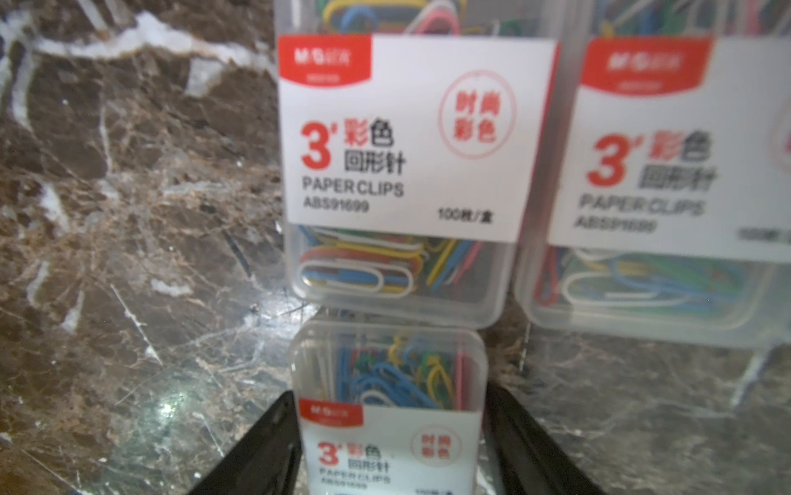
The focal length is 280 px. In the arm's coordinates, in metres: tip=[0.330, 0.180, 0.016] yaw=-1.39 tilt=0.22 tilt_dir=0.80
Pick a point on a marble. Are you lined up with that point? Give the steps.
Marble: at (152, 315)
Spot straight below the gripper: (396, 404)
Gap right in the image ≈ -0.094 m
Gap up in the image ≈ 0.021 m
Image right, in the arm's axes = (cos(yaw), sin(yaw)) = (cos(-1.39), sin(-1.39)) = (0.180, -0.984)
Image up, in the arm's axes = (-sin(yaw), cos(yaw)) = (0.984, 0.180)
Move = gap right × image right + gap up × image up = -0.094 × (0.180, -0.984) + 0.021 × (0.984, 0.180) = (0.004, 0.096) m
Target = tip + move = (0.330, 0.180) + (0.004, 0.096) = (0.334, 0.276) m
Distance to move = √(0.004² + 0.096²) = 0.096 m
Lined up (within 0.02 m)? 0.096 ≥ 0.02, so no
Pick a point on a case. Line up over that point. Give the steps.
Case: at (633, 294)
Spot straight below the gripper: (396, 404)
Gap right in the image ≈ 0.052 m
Gap up in the image ≈ 0.050 m
Image right, in the arm's axes = (cos(yaw), sin(yaw)) = (cos(-1.39), sin(-1.39)) = (0.180, -0.984)
Image up, in the arm's axes = (-sin(yaw), cos(yaw)) = (0.984, 0.180)
Move = gap right × image right + gap up × image up = 0.052 × (0.180, -0.984) + 0.050 × (0.984, 0.180) = (0.059, -0.042) m
Target = tip + move = (0.330, 0.180) + (0.059, -0.042) = (0.389, 0.138) m
Distance to move = √(0.059² + (-0.042)²) = 0.072 m
Already lined up (within 0.02 m)? 0.072 ≥ 0.02, so no
